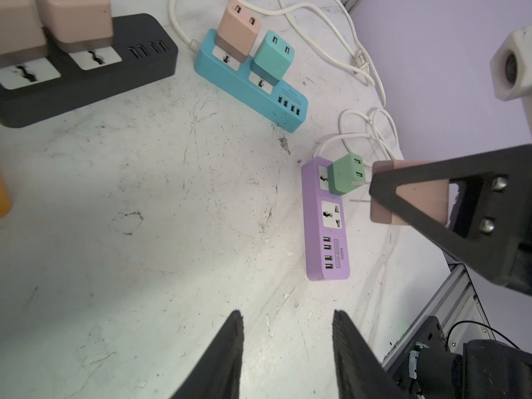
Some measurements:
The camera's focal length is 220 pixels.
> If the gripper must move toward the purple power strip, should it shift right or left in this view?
right
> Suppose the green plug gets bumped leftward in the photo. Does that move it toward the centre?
yes
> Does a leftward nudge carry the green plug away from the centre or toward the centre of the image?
toward the centre
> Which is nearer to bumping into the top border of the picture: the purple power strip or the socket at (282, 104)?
the socket
